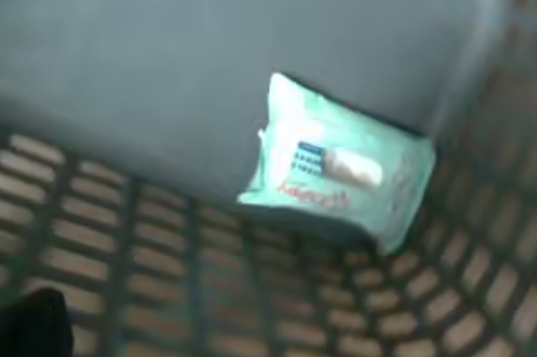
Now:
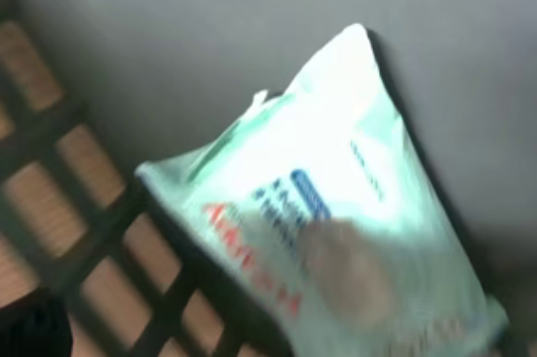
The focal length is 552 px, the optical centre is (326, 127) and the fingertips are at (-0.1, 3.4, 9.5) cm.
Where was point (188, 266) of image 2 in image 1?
[288, 234]
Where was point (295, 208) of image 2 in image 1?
[311, 159]
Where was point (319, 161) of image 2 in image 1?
[304, 133]
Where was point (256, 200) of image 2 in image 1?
[294, 168]
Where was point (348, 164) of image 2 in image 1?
[316, 125]
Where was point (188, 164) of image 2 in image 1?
[257, 180]
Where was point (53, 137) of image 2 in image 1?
[197, 229]
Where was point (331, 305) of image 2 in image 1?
[356, 185]
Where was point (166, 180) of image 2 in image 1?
[254, 194]
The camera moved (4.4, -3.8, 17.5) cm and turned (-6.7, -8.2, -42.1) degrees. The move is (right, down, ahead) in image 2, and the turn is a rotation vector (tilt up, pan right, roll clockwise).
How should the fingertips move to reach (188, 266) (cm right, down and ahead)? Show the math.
Same point in image 1: (288, 234)
Lens distortion: small
Without the rotation = (288, 234) rotated by (6.7, 8.2, 42.1) degrees = (322, 149)
Parallax in x = 322 − 188 = 134 px
Pixels from centre = 322 − 326 = -4 px
Depth = (focal length × move right − pixels from centre × move ahead) ÷ parallax = (552 × 4.4 − (-4) × 17.5) ÷ 134 = (2428.8 − (-70)) ÷ 134 = 2498.8 ÷ 134 = 18.6 cm
Right of the camera = (x − centre x) × depth ÷ focal length = (188 − 326) × 18.6 ÷ 552 = -4.7 cm
Down from the camera = (y − centre y) × depth ÷ focal length = (266 − 127) × 18.6 ÷ 552 = 4.7 cm
From the fingertips = (right, down, depth) − fingertips = (-4.7, 4.7, 18.6) − (-0.1, 3.4, 9.5) = (-4.6, 1.3, 9.1) cm
Between the fingers? no
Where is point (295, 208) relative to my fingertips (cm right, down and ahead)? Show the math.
Same point in image 1: (311, 159)
Lens distortion: small
Without the rotation = (311, 159) rotated by (6.7, 8.2, 42.1) degrees = (388, 109)
Parallax in y = 109 − 208 = -99 px
Pixels from centre = 109 − 127 = -18 px
Depth = (focal length × move down − pixels from centre × move ahead) ÷ parallax = (552 × (-3.8) − (-18) × 17.5) ÷ (-99) = (-2097.6 − (-315)) ÷ (-99) = -1782.6 ÷ (-99) = 18.0 cm
Right of the camera = (x − centre x) × depth ÷ focal length = (295 − 326) × 18.0 ÷ 552 = -1.0 cm
Down from the camera = (y − centre y) × depth ÷ focal length = (208 − 127) × 18.0 ÷ 552 = 2.6 cm
From the fingertips = (right, down, depth) − fingertips = (-1.0, 2.6, 18.0) − (-0.1, 3.4, 9.5) = (-0.9, -0.8, 8.5) cm
Between the fingers? no
